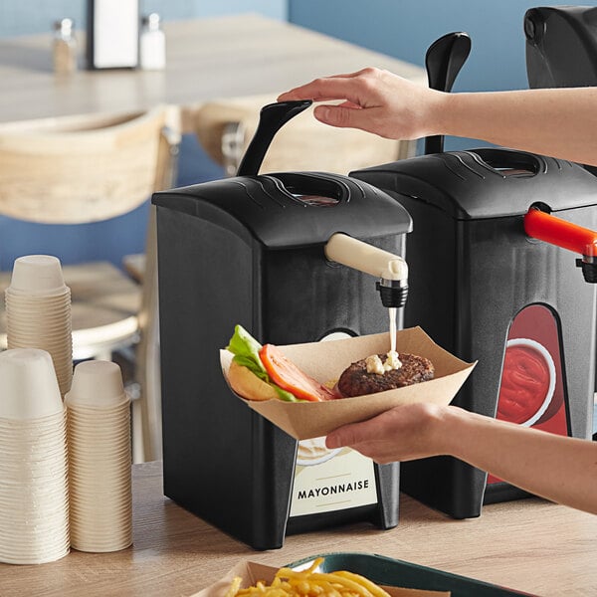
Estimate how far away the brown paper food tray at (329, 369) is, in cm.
240.5
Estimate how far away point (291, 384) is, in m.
2.391
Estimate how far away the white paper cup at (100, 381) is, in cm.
250.7
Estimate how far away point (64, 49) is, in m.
5.061
